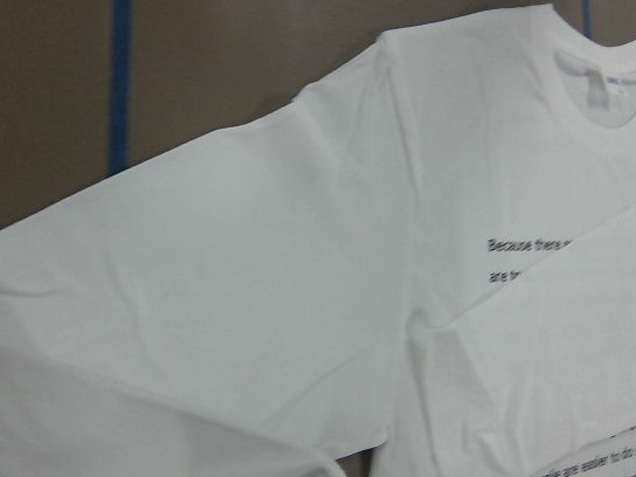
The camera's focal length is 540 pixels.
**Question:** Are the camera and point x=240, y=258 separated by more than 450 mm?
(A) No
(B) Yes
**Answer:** A

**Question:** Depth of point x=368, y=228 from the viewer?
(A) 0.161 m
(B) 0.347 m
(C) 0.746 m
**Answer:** B

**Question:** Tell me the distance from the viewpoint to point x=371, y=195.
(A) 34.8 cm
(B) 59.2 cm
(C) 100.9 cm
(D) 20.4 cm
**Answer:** A

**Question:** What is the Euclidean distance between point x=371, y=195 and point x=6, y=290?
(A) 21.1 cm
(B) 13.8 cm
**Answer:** A

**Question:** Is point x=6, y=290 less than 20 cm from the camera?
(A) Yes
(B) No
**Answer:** B

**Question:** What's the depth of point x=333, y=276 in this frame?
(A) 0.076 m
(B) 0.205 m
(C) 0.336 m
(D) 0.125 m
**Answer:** C

